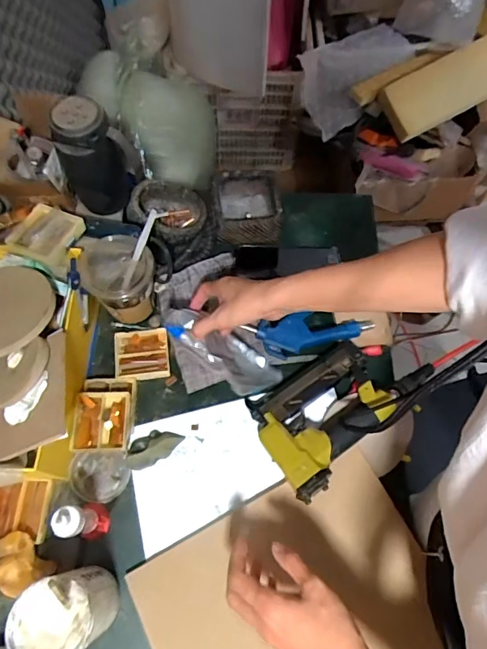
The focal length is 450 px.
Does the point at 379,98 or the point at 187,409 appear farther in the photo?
the point at 379,98

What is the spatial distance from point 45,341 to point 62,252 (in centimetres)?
13.2

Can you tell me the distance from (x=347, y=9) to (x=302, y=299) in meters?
1.23

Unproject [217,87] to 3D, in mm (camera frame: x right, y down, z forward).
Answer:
(-69, -625, 1192)

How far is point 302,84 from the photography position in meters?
1.23

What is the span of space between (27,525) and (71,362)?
20.8 centimetres

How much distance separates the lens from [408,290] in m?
0.42

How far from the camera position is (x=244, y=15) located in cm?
107.6

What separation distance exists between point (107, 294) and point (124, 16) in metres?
0.88

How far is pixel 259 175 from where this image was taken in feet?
2.39

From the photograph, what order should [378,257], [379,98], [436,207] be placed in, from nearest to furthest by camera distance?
[378,257] < [379,98] < [436,207]

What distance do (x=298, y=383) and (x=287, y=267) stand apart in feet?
0.72

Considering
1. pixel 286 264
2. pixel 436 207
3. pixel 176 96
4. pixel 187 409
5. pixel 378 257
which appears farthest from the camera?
pixel 436 207

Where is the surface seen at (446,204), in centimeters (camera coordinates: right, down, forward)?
(62.6, -36.9, 138.7)

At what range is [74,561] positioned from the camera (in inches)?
21.70

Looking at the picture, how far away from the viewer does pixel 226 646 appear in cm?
51.2

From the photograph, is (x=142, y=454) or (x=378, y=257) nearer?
(x=378, y=257)

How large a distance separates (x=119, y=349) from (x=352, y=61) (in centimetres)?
109.6

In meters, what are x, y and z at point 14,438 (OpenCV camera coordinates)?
(-0.254, 0.126, 0.501)

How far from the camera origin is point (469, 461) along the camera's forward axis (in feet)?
1.11

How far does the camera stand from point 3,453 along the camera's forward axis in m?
0.50

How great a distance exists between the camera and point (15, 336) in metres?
0.52

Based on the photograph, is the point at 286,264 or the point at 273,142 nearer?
the point at 286,264
